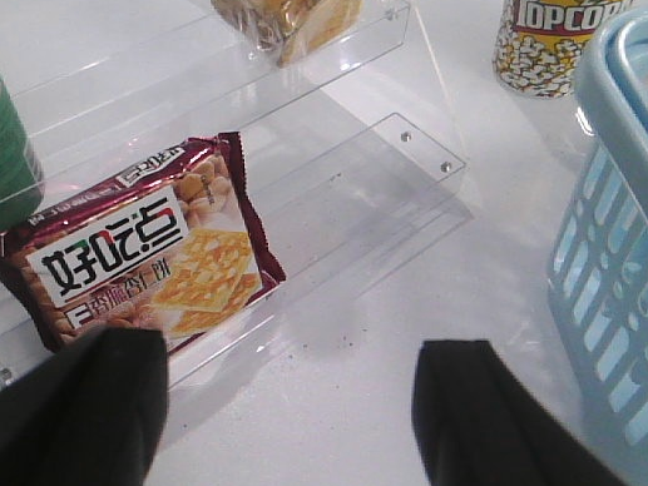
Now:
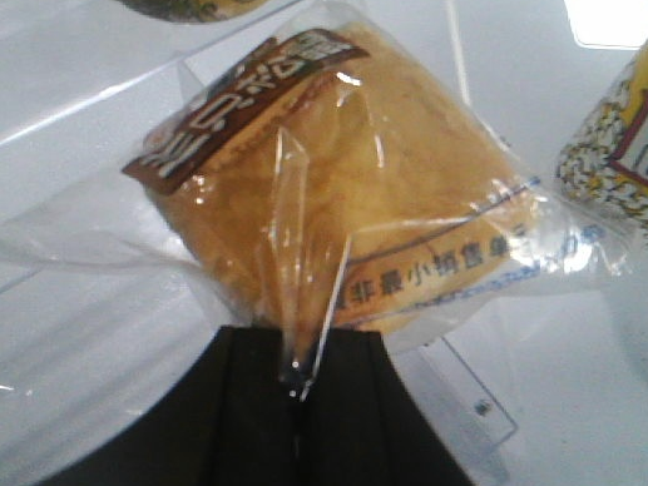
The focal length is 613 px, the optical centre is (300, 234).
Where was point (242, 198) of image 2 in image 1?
out of view
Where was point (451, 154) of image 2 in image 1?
out of view
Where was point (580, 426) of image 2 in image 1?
[517, 189]
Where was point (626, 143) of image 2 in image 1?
[517, 9]
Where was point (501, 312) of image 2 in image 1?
[459, 136]
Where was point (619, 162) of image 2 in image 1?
[517, 24]
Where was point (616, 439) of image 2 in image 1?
[542, 194]
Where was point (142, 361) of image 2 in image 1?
hidden
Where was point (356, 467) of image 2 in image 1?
on the gripper
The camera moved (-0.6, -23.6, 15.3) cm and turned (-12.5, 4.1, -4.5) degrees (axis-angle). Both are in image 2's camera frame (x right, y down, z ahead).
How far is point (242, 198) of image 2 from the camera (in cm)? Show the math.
Same point in image 1: out of view, so can't triangulate
Estimated depth ≈ 13.1 cm
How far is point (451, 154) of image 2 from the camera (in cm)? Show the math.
Same point in image 1: out of view, so can't triangulate
Estimated depth ≈ 14.3 cm
